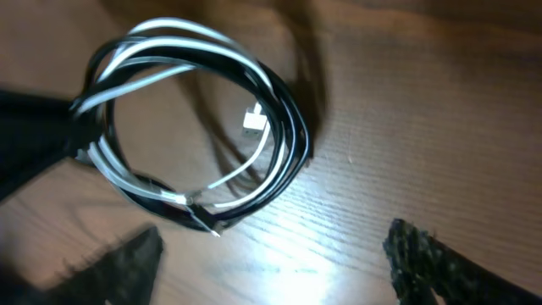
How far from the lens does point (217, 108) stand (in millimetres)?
227

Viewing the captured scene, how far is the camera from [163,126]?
249mm

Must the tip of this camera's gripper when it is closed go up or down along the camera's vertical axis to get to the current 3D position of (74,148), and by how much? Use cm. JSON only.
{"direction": "up", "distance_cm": 3.6}

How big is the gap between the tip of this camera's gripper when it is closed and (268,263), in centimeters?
16.4

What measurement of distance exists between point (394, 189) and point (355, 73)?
0.086 m

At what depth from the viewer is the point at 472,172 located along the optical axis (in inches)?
6.92

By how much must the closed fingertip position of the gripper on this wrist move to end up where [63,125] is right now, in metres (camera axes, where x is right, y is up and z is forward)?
(-0.100, 0.047, 0.039)

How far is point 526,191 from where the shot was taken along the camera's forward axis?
16.9 cm

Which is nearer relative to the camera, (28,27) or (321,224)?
(321,224)

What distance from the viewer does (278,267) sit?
0.242 meters

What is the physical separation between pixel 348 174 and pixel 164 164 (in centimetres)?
16.6

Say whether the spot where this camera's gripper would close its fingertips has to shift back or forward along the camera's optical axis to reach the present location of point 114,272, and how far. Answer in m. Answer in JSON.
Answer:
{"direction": "back", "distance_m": 0.023}

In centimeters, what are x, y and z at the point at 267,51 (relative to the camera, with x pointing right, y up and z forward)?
(-0.1, 7.4, 20.3)

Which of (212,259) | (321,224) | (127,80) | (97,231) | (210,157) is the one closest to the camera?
(127,80)

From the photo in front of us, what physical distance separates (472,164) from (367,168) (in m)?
0.064

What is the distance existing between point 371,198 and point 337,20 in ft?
0.416

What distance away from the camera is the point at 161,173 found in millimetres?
262

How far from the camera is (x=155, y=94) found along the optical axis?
0.800 feet

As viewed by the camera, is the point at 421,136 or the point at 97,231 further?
the point at 97,231

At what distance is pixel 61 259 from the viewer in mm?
351

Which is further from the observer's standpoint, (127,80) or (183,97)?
(183,97)

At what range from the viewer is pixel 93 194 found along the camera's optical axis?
11.87 inches

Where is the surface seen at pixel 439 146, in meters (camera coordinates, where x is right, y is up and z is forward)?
(0.112, 0.003, 0.179)

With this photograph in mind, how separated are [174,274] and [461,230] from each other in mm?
262

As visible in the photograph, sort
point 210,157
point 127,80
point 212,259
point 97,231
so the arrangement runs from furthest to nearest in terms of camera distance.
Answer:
point 97,231, point 212,259, point 210,157, point 127,80

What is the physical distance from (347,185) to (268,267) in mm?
106

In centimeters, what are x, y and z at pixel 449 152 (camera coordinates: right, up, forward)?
(11.8, -0.1, 17.8)
